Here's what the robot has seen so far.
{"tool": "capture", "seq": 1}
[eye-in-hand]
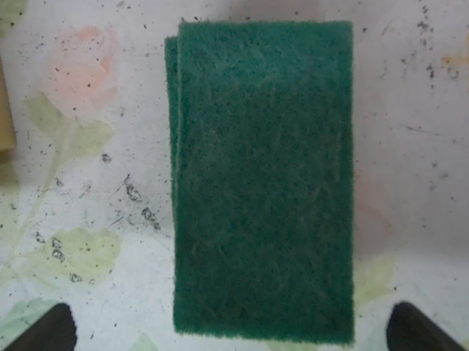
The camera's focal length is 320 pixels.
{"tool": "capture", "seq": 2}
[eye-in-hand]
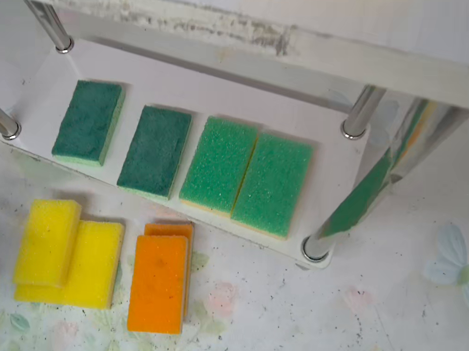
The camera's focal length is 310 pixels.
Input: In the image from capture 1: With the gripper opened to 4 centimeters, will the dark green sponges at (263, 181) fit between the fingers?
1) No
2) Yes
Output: 1
